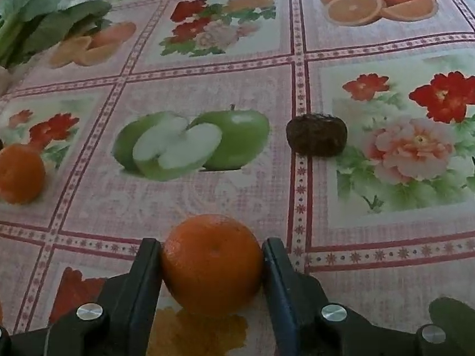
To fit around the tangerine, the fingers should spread 3.2 cm.
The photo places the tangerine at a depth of 10.1 cm.
